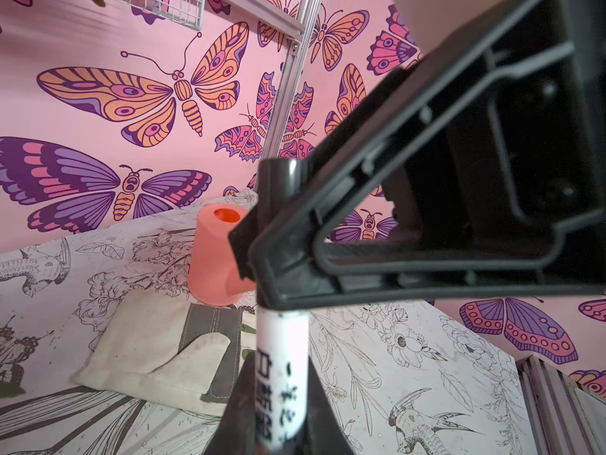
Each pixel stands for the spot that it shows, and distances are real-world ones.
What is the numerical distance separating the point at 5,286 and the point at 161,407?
24.9cm

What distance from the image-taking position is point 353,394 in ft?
1.157

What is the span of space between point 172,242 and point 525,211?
1.610 ft

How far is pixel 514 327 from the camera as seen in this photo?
57.6 centimetres

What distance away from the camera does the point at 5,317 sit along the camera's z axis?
25.7 cm

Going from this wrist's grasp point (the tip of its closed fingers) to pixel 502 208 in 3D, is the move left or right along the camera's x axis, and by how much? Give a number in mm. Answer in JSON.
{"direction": "right", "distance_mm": 59}

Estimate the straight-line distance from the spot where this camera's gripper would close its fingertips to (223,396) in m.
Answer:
0.238

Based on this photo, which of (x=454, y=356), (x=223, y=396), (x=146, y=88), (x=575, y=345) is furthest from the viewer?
(x=575, y=345)

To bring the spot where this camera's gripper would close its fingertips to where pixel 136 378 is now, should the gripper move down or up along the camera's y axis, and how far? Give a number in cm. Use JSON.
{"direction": "down", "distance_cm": 10.1}

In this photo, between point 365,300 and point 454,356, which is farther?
point 454,356

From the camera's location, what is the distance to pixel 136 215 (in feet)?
1.574

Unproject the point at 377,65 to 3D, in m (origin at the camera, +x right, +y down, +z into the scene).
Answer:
(0.158, -0.330, 0.570)

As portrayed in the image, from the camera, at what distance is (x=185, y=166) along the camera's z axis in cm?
52.9

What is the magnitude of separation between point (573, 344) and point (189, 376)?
68.3 cm

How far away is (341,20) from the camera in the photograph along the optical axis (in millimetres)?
582

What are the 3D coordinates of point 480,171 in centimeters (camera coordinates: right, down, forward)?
(4.4, -1.3, 6.8)

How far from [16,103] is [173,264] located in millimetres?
277

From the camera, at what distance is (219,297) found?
375mm

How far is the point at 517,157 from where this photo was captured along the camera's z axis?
6.7 centimetres

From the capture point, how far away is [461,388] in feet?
1.423

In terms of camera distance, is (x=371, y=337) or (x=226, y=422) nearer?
(x=226, y=422)

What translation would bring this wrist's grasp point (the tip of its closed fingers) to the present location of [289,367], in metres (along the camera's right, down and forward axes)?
(0.007, -0.018, -0.034)

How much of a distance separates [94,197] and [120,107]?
0.485ft

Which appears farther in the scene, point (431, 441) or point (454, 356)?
point (454, 356)

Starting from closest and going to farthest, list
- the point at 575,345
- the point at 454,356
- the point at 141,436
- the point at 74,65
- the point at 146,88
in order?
the point at 141,436 < the point at 74,65 < the point at 146,88 < the point at 454,356 < the point at 575,345

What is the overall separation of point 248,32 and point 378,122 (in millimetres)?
584

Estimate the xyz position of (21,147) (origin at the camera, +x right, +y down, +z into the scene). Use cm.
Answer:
(-36.8, -9.7, 29.4)
